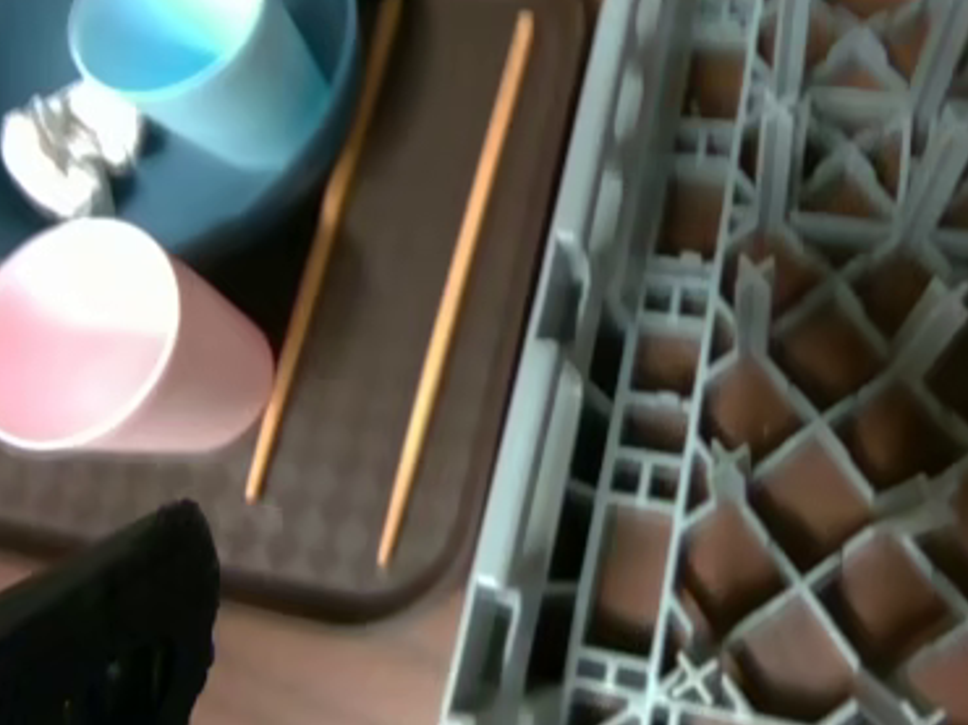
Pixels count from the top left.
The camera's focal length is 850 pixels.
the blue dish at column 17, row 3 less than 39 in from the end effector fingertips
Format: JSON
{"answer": true}
